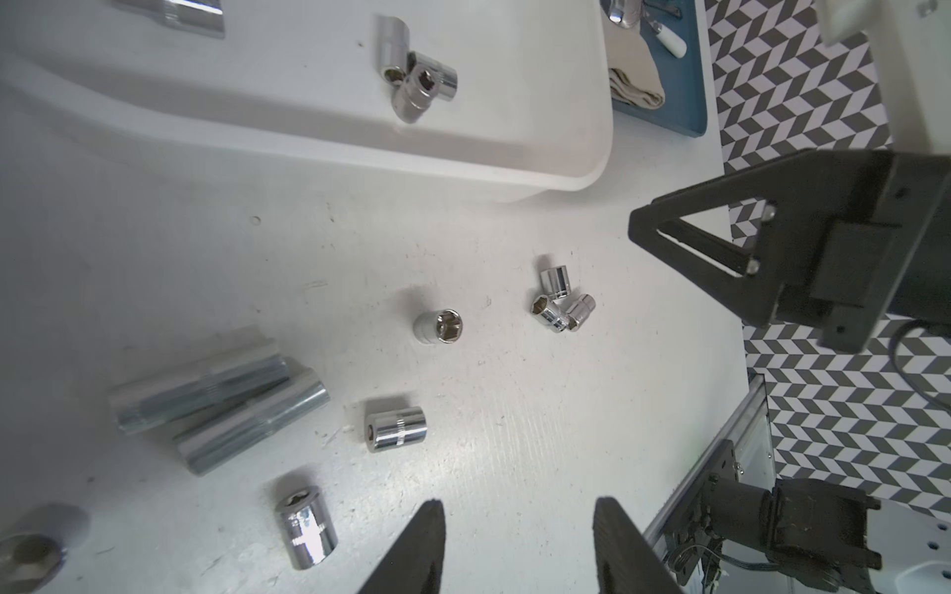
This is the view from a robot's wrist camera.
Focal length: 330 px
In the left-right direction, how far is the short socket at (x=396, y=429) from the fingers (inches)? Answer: 2 in left
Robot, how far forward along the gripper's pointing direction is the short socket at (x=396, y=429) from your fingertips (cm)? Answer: 6 cm
